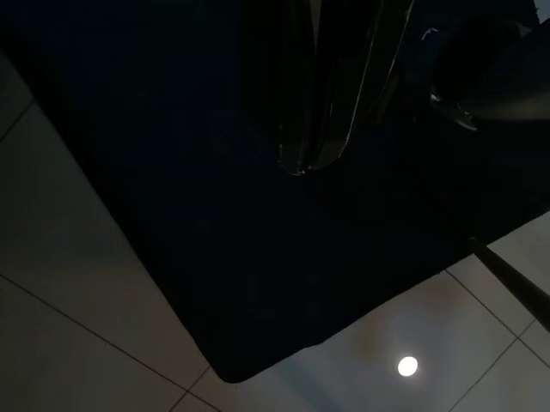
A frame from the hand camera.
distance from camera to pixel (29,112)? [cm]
63.8 cm.
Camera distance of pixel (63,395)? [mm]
It's roughly 789 mm from the lens.
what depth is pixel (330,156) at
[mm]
Roughly 87 mm from the viewpoint.
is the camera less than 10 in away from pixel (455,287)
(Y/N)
N.
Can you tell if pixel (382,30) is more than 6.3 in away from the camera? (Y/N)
N.
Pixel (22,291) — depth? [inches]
Somewhere near 28.8 in.
